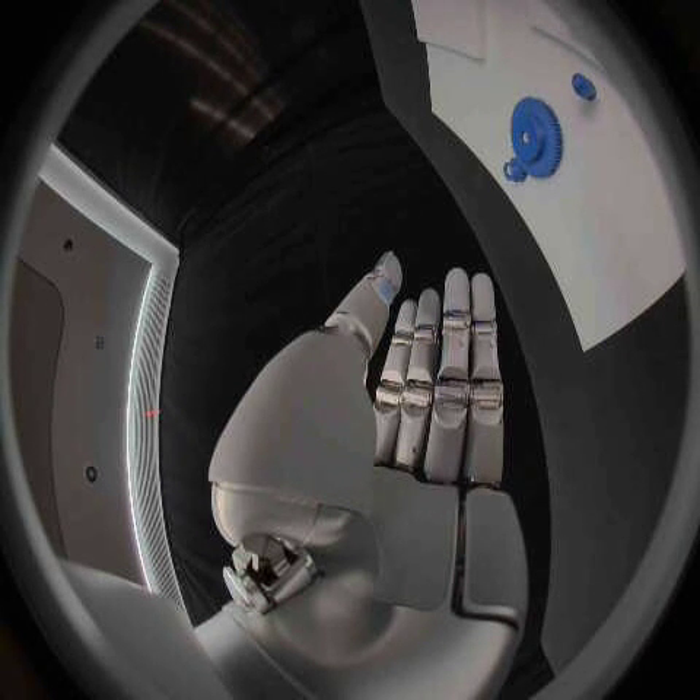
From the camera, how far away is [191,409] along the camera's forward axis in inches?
39.70

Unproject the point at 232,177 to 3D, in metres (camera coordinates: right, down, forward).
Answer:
(-0.914, -1.060, 1.135)

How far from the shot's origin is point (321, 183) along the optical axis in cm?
96.8

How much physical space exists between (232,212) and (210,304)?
61.2 cm

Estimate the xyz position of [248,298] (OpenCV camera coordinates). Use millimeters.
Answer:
(-561, -227, 976)

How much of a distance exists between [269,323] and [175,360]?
3.241 feet

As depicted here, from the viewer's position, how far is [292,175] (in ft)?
3.49

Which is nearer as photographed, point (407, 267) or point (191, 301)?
point (407, 267)

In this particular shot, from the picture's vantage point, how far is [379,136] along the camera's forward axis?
913mm

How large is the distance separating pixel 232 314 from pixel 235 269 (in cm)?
24.8

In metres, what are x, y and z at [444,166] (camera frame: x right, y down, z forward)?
(0.204, -0.327, 0.343)

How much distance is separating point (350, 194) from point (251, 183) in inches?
36.17

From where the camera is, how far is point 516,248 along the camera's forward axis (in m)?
0.20

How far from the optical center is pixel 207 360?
1.01 meters

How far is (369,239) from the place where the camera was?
0.81 meters

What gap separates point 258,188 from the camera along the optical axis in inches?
45.47

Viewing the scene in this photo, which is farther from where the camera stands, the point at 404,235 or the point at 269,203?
the point at 269,203

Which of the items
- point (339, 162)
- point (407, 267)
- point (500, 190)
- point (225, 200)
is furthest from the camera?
point (225, 200)

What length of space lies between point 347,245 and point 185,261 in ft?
5.24

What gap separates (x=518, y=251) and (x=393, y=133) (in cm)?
114.3

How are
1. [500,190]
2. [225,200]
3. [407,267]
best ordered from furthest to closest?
1. [225,200]
2. [407,267]
3. [500,190]

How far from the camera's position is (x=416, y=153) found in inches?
32.19

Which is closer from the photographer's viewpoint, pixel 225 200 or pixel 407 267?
pixel 407 267
